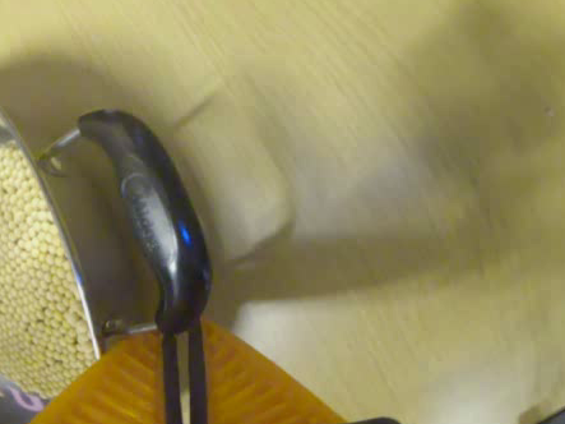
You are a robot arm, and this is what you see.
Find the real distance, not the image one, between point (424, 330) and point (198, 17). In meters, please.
0.202 meters
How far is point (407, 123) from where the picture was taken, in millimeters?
168 millimeters
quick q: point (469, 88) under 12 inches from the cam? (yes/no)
yes
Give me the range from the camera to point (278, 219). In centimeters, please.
18.4 centimeters
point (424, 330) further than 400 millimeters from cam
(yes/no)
no
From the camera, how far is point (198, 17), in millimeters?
180 millimeters
